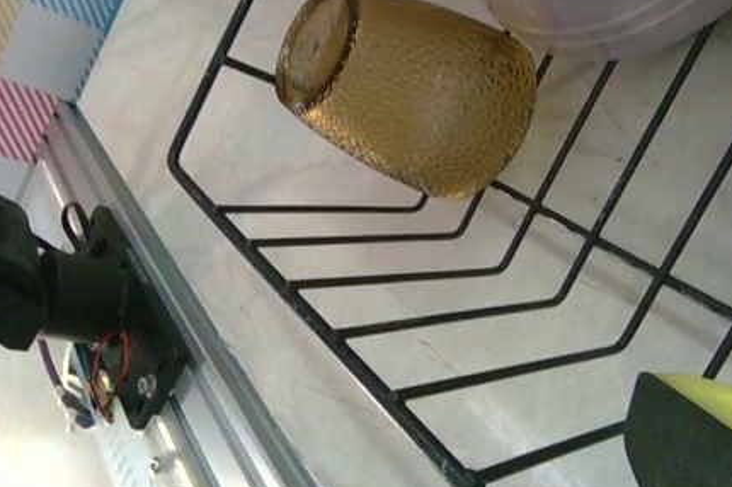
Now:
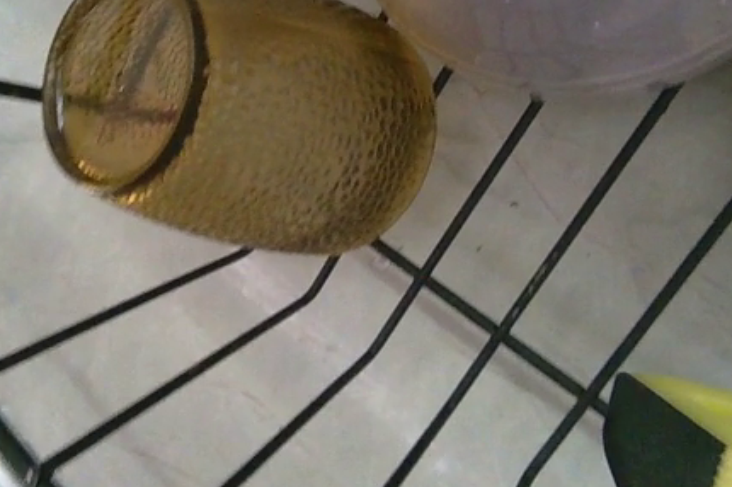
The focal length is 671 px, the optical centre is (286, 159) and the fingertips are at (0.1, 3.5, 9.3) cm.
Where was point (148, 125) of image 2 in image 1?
[326, 62]
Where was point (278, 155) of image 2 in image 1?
[402, 79]
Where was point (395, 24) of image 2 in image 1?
[506, 27]
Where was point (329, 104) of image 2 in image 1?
[435, 52]
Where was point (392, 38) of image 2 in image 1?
[504, 36]
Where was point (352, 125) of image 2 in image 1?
[454, 68]
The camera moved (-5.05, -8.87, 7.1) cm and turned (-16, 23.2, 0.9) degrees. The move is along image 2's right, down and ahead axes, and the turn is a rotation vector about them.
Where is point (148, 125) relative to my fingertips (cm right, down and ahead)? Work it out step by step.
In image 1: (326, 62)
Lens distortion: small
Without the rotation = (326, 62) rotated by (16, -23.2, -0.9) degrees = (30, -158)
Disparity in y = -158 − 125 = -283 px
Pixels from centre = -158 − 159 = -317 px
Depth = (focal length × move down − pixels from centre × move ahead) / disparity = (671 × (-8.87) − (-317) × 7.1) / (-283) = (-5951.77 − (-2250.7)) / (-283) = -3701.07 / (-283) = 13.1 cm
Right of the camera = (x − centre x) × depth / focal length = (148 − 286) × 13.1 / 671 = -2.7 cm
Down from the camera = (y − centre y) × depth / focal length = (125 − 159) × 13.1 / 671 = -0.7 cm
Offset = (right, down, depth) − fingertips = (-2.7, -0.7, 13.1) − (0.1, 3.5, 9.3) = (-2.8, -4.2, 3.8) cm
Would closing now pinch that exact spot? no
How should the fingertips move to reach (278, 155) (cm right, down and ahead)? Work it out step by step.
In image 1: (402, 79)
Lens distortion: small
Without the rotation = (402, 79) rotated by (16, -23.2, -0.9) degrees = (120, -128)
Disparity in y = -128 − 155 = -283 px
Pixels from centre = -128 − 159 = -287 px
Depth = (focal length × move down − pixels from centre × move ahead) / disparity = (671 × (-8.87) − (-287) × 7.1) / (-283) = (-5951.77 − (-2037.7)) / (-283) = -3914.07 / (-283) = 13.8 cm
Right of the camera = (x − centre x) × depth / focal length = (278 − 286) × 13.8 / 671 = -0.2 cm
Down from the camera = (y − centre y) × depth / focal length = (155 − 159) × 13.8 / 671 = -0.1 cm
Offset = (right, down, depth) − fingertips = (-0.2, -0.1, 13.8) − (0.1, 3.5, 9.3) = (-0.3, -3.6, 4.5) cm
Would closing now pinch that exact spot? no
